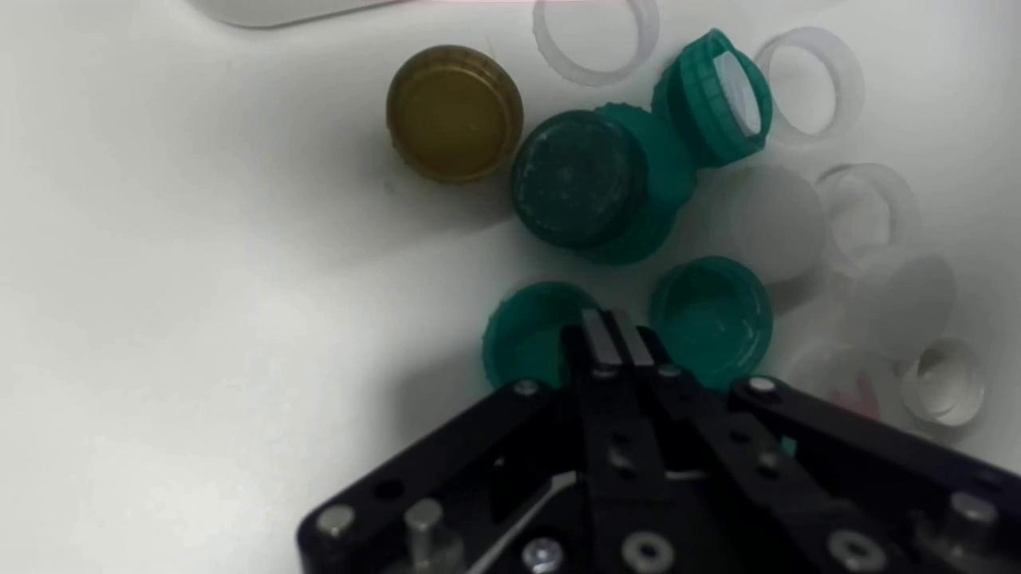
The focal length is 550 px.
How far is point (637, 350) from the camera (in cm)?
13.8
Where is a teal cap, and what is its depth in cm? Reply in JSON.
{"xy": [711, 313], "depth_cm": 18.1}
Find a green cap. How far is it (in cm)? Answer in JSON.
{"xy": [692, 108], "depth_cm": 16.5}
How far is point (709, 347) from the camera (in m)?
0.180
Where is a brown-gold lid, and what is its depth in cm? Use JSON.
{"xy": [455, 112], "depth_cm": 16.3}
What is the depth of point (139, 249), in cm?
14.9
